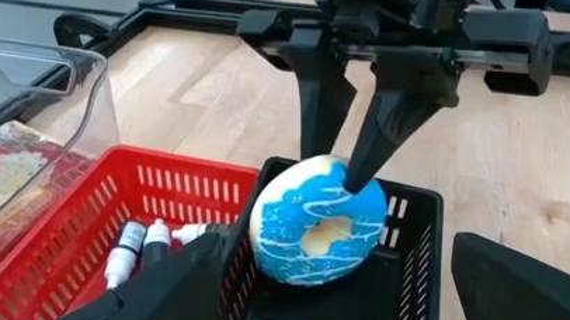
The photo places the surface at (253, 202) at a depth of 10.5 in.
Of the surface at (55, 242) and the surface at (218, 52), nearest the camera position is the surface at (55, 242).
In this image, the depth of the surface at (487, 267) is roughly 3.5 in.
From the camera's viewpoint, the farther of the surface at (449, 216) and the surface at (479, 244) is the surface at (449, 216).
